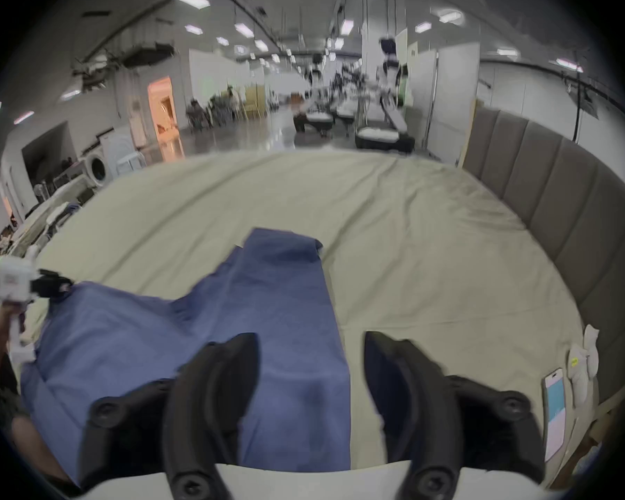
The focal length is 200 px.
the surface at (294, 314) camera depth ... 226mm
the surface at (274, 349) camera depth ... 193mm
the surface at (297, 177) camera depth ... 519mm
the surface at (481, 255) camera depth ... 308mm
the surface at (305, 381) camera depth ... 168mm
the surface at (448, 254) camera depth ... 310mm
